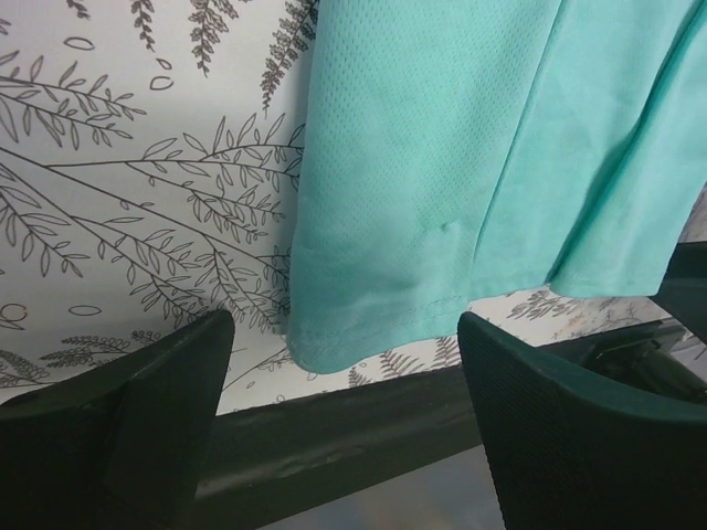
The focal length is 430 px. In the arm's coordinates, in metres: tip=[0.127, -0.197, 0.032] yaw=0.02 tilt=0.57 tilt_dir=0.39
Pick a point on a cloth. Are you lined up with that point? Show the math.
Cloth: pixel (506, 146)
Going straight down, the gripper lands at: (340, 321)
Error right in the image: about 0.067 m
Error up in the image: about 0.048 m
Image right, in the arm's axes = (cos(yaw), sin(yaw)) = (cos(0.02), sin(0.02)) = (1.000, 0.020)
Image up, in the arm's axes = (-sin(yaw), cos(yaw)) = (-0.020, 1.000)
Move = error right * image right + error up * image up = 0.067 * (1.000, 0.020) + 0.048 * (-0.020, 1.000) = (0.066, 0.049) m
New position = tip + move = (0.127, -0.197) + (0.066, 0.049) = (0.193, -0.148) m
Distance to move = sqrt(0.066^2 + 0.049^2) = 0.082 m
Lined up (within 0.02 m)? 0.082 >= 0.02, so no
